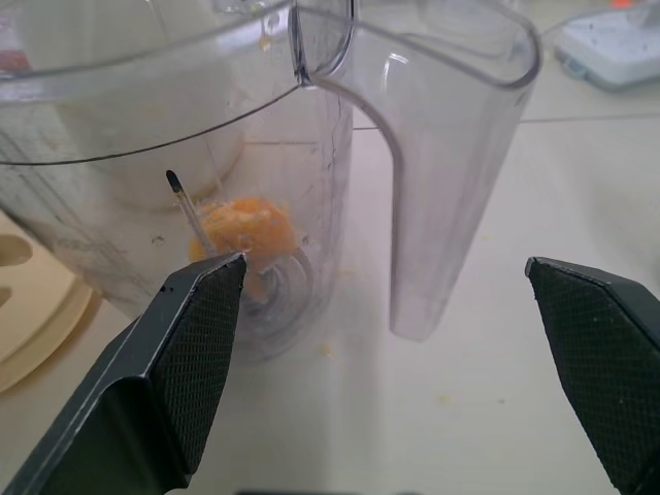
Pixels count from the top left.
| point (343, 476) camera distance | 17.8 centimeters |
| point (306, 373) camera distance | 20.8 centimeters |
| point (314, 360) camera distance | 21.2 centimeters |
